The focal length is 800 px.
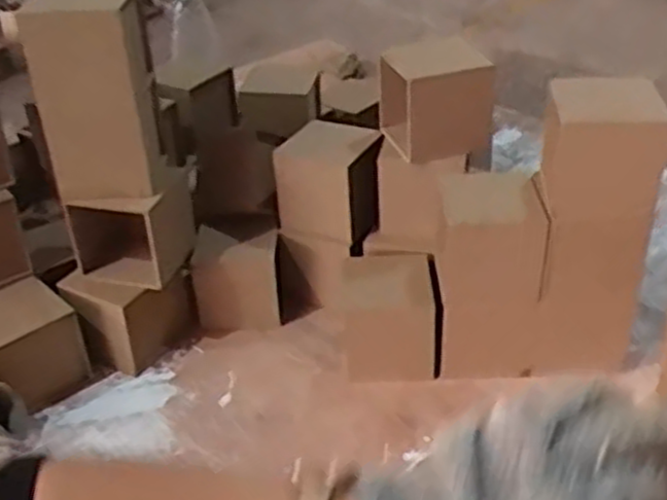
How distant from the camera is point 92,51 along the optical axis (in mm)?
813

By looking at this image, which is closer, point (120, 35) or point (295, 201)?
point (120, 35)

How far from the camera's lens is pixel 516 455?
0.321 m

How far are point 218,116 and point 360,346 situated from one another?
450mm

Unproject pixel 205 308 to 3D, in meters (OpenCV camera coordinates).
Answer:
(-0.169, 0.077, 1.060)

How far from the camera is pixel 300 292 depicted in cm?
108.7

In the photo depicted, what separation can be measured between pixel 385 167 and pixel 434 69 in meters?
0.135

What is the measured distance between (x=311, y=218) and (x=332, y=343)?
6.57 inches

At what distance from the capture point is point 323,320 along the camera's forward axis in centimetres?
107.4

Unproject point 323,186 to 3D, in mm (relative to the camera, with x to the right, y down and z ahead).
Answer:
(-12, -81, 1025)

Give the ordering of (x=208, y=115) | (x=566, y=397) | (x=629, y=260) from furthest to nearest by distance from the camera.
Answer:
(x=208, y=115), (x=629, y=260), (x=566, y=397)

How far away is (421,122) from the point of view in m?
0.946

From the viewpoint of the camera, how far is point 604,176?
833 millimetres

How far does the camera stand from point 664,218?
119.6 cm

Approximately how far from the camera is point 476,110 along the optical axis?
0.945 metres

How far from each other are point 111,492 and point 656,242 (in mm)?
1018

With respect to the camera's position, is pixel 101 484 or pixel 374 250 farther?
pixel 374 250

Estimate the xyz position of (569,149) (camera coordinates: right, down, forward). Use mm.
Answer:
(238, -101, 809)

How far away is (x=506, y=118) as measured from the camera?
5.022 ft

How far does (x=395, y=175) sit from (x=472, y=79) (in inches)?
6.03

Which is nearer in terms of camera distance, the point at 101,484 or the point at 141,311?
the point at 101,484

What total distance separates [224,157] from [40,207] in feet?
1.382

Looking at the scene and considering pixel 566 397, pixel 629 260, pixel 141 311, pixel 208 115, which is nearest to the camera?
pixel 566 397
